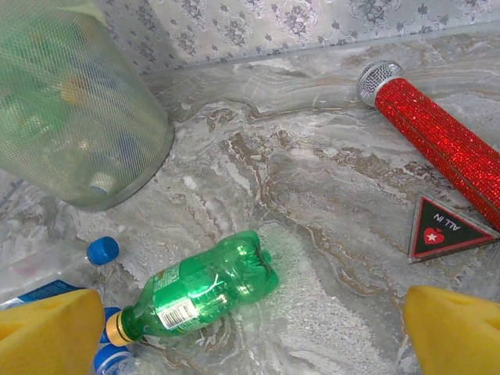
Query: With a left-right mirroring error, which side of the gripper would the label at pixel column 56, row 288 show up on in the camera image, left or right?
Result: right
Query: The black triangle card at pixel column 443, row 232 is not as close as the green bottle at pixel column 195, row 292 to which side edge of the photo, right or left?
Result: left
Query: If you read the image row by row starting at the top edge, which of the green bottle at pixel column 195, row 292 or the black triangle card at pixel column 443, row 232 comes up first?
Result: the black triangle card
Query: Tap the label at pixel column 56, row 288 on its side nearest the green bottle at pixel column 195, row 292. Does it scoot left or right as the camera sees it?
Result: left
